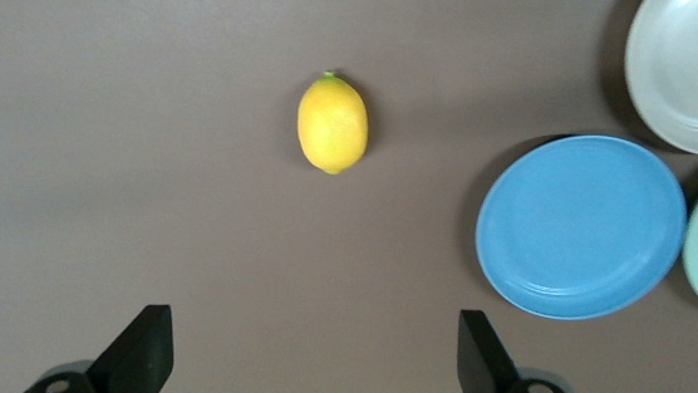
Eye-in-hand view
Prompt: For the blue plate at pixel [581, 226] to come late in a sideways sweep across the picture, which side should the sweep start on, left or right?
Response: left

Prompt: Moving sideways, through which edge could the blue plate at pixel [581, 226] leave the frame after the shorter trip: left or right?
Response: right

